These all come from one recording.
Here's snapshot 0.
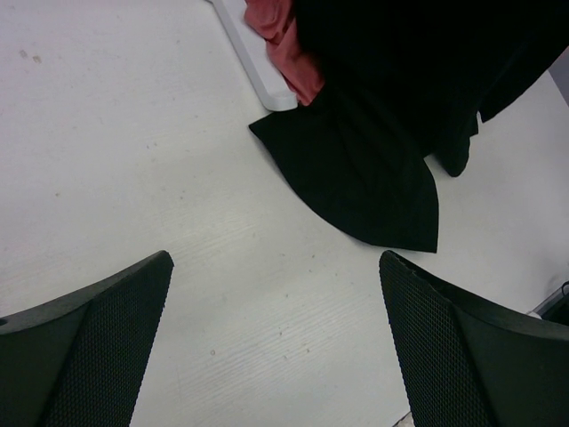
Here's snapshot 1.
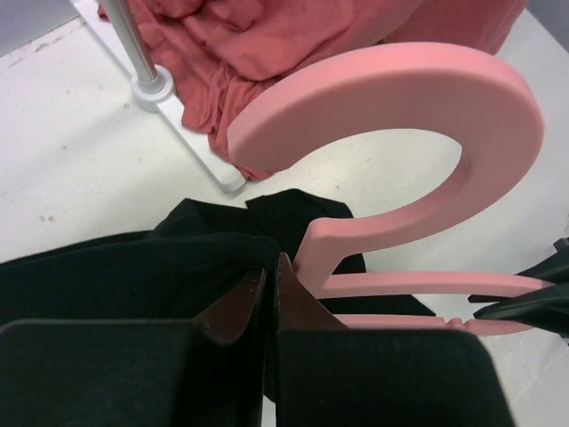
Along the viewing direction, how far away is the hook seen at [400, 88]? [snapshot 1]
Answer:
Roughly 70 mm.
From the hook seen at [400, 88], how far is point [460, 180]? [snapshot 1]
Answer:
Looks like 41 mm.
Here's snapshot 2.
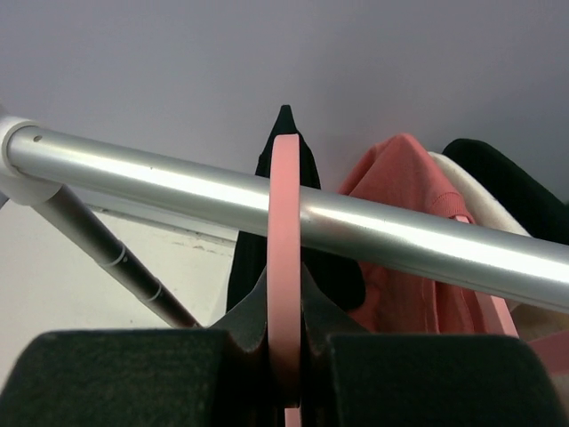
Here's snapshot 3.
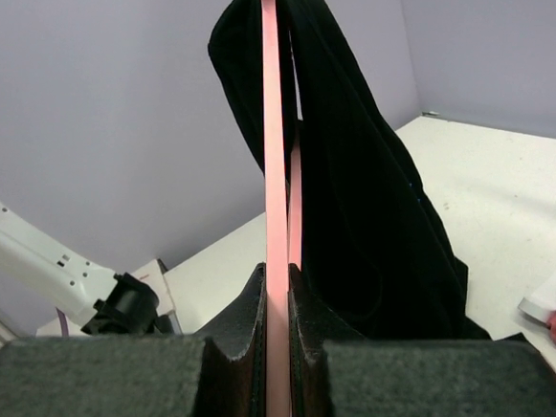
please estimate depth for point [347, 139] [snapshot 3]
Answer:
The camera is 228 mm from point [347, 139].
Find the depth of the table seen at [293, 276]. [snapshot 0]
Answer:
352 mm or so.
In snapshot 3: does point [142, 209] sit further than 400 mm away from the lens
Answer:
yes
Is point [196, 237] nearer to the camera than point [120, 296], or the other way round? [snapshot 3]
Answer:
point [120, 296]
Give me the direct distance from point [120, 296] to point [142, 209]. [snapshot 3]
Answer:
Straight line: 321 mm.
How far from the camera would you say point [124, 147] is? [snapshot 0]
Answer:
It's 324 mm away.
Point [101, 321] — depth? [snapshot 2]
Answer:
Its depth is about 554 mm.
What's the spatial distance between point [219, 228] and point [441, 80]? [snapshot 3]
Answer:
Around 605 mm.
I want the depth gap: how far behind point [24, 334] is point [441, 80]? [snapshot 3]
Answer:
Approximately 127 mm.
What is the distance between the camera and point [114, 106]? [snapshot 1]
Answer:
That's 484 mm.
